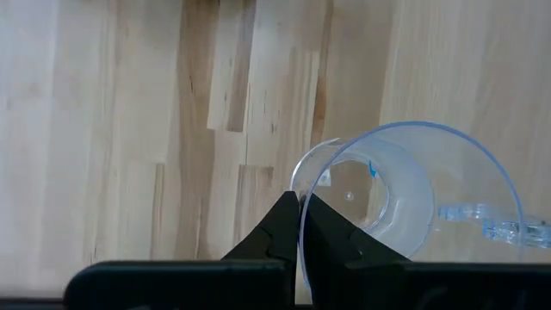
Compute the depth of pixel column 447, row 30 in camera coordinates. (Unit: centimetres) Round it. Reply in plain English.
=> That's 25 cm.
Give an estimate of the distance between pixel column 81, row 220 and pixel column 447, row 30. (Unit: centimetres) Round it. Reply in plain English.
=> Somewhere around 44 cm.
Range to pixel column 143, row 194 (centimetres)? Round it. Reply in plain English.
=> Pixel column 143, row 194 sits about 34 cm away.
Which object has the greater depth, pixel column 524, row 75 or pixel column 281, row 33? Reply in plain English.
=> Pixel column 281, row 33 lies farther out.
